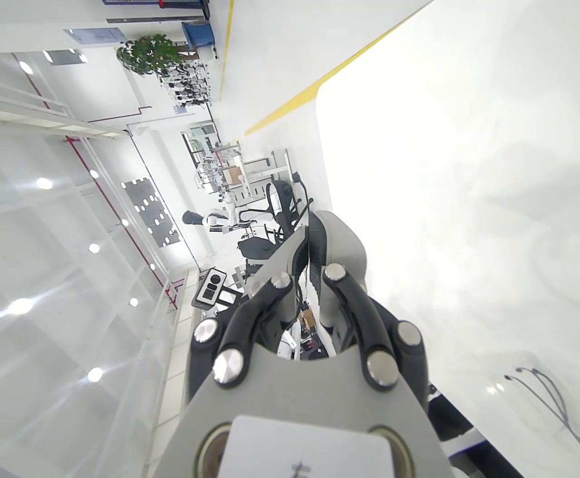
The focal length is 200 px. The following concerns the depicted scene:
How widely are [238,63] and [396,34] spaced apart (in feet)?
13.031

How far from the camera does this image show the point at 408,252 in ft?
1.090

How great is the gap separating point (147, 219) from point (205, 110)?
3647 millimetres

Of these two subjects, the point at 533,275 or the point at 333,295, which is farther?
the point at 533,275

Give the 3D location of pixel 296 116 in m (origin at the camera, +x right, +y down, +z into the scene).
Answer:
(-0.110, -1.074, 2.017)

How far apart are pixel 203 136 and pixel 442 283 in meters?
7.121

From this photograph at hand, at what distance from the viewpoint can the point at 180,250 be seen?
6.404 meters

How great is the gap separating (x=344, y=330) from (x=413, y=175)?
26.2 centimetres

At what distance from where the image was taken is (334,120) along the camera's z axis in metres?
0.401

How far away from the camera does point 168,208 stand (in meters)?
6.108

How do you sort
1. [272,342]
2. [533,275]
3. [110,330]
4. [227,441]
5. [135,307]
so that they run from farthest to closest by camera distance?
[135,307]
[110,330]
[533,275]
[272,342]
[227,441]

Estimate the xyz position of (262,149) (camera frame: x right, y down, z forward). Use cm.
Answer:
(-81.9, -133.7, 363.7)

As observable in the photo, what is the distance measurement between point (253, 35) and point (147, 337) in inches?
248.32

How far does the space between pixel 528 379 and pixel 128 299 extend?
658.6 cm

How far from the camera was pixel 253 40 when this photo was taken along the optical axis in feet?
7.794

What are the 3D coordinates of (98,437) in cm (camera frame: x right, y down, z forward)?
(-334.6, 342.8, 317.6)

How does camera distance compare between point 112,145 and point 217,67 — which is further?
point 112,145

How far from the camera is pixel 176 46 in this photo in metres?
3.963

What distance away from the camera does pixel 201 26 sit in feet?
12.169

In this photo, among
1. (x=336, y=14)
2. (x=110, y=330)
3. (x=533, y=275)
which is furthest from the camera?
(x=110, y=330)

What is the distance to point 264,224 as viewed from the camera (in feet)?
10.535

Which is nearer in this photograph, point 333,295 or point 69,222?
point 333,295

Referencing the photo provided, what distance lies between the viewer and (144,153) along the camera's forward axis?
5.686 metres
